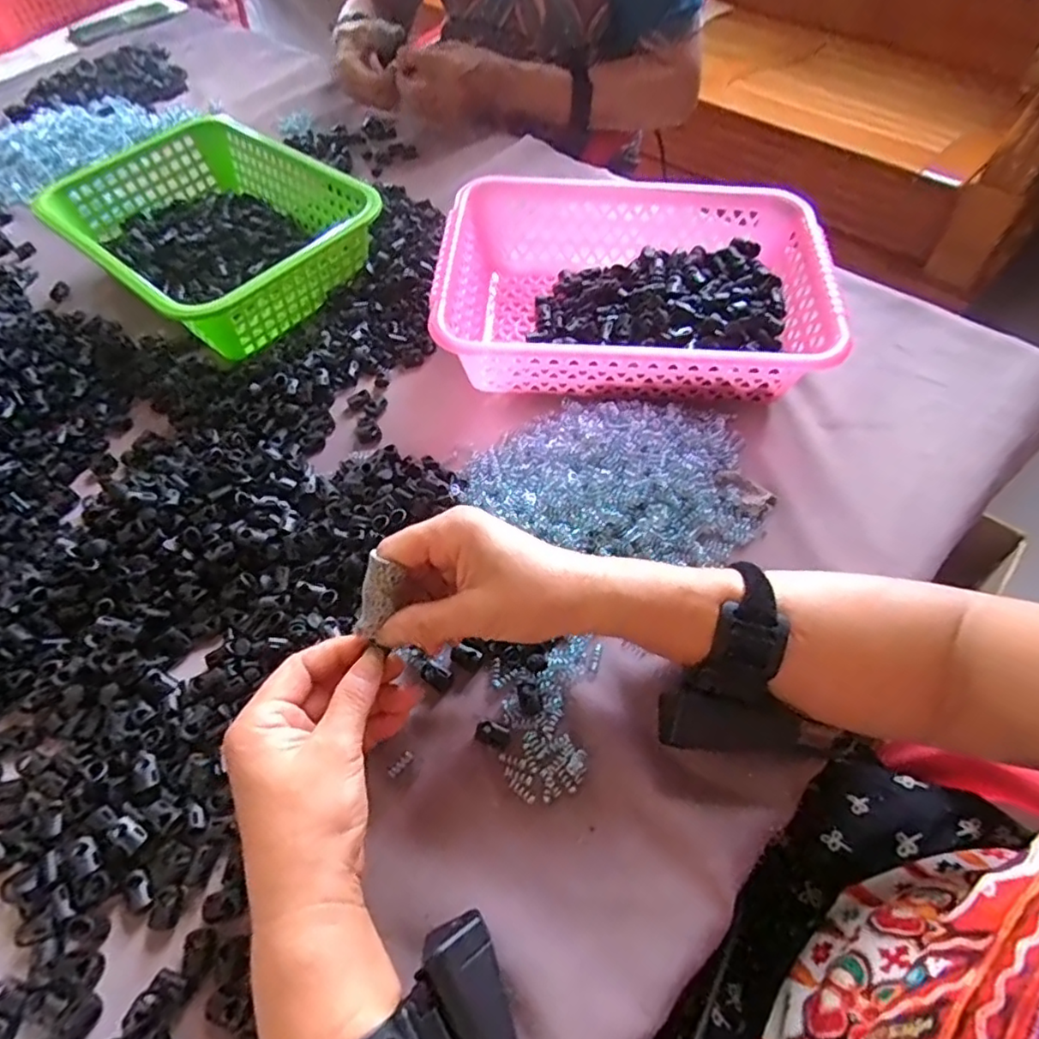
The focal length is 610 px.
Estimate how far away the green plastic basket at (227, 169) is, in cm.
60.8
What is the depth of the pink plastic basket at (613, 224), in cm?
52.9
